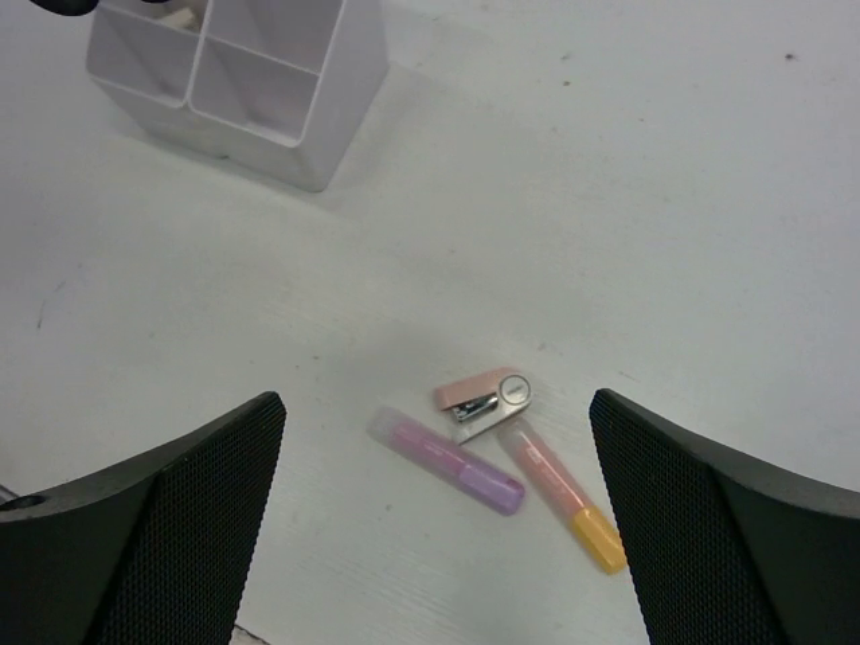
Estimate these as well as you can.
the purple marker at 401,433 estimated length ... 5 in
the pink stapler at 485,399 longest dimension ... 2 in
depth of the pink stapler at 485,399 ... 14 in
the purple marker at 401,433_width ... 1 in
